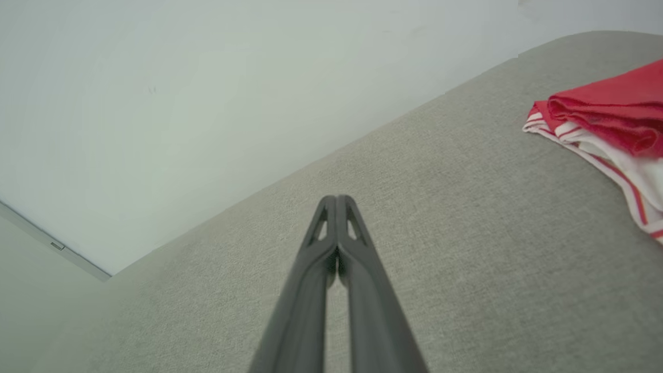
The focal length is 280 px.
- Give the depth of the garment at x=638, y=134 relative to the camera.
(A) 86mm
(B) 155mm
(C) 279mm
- (B) 155mm
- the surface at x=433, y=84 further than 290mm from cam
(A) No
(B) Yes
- (B) Yes
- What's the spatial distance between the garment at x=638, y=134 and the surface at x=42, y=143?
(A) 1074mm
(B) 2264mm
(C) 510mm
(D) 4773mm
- (A) 1074mm
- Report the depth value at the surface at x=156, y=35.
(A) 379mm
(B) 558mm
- (B) 558mm
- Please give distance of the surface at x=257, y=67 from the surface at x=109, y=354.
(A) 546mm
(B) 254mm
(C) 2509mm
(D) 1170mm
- (A) 546mm
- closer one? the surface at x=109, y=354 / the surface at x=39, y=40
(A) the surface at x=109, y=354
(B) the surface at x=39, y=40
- (A) the surface at x=109, y=354
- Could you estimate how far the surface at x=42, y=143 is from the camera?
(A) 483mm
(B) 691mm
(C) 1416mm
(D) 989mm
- (B) 691mm
